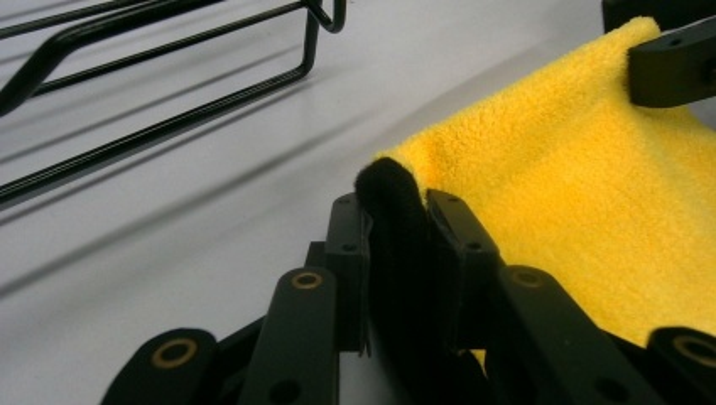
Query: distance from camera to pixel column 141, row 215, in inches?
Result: Approx. 4.2 in
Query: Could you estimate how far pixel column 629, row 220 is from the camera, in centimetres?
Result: Approx. 10.6 cm
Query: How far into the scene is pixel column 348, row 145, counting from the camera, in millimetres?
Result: Approx. 129 mm
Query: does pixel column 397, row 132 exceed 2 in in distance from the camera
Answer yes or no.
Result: Yes
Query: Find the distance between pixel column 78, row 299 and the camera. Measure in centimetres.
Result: Approx. 9.6 cm
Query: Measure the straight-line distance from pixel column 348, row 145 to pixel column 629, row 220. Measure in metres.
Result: Approx. 0.089 m
